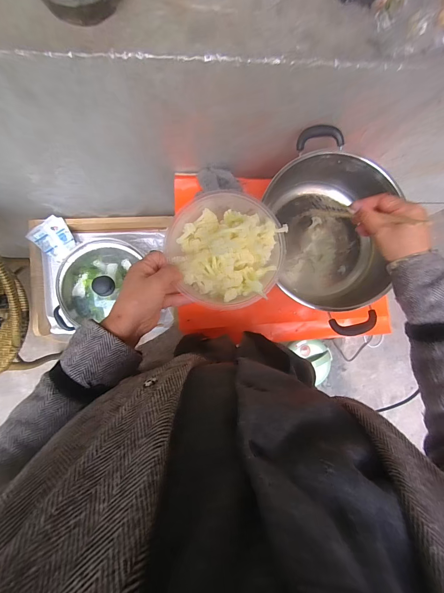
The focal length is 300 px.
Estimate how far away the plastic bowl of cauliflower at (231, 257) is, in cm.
43.8
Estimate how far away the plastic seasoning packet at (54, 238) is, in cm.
90.7
